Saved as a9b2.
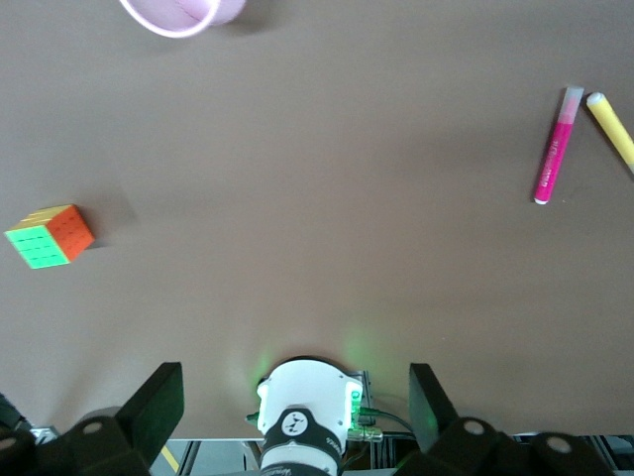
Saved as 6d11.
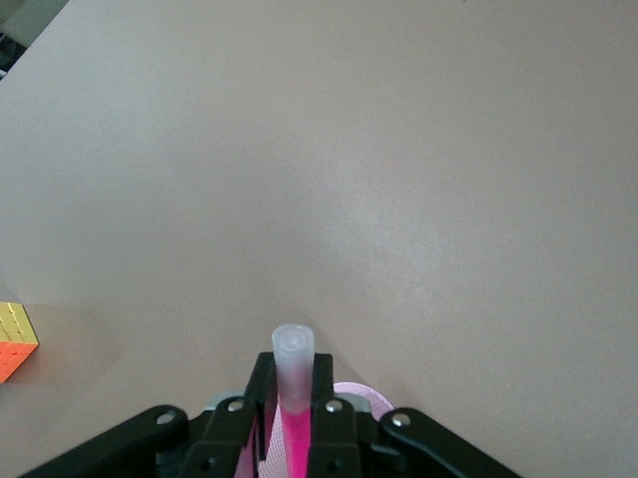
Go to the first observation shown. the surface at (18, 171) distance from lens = 20 inches
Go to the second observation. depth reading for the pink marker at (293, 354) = 6 inches
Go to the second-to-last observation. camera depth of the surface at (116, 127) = 18 inches
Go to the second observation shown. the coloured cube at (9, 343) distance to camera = 15 inches
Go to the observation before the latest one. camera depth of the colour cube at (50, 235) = 19 inches
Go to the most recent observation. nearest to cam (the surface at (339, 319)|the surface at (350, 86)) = the surface at (339, 319)
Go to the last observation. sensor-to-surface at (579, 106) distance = 11 inches
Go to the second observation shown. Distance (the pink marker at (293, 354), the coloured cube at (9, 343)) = 15 inches
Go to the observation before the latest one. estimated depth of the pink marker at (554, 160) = 17 inches
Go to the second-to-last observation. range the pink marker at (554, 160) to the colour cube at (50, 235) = 24 inches
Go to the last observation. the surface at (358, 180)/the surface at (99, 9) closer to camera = the surface at (358, 180)
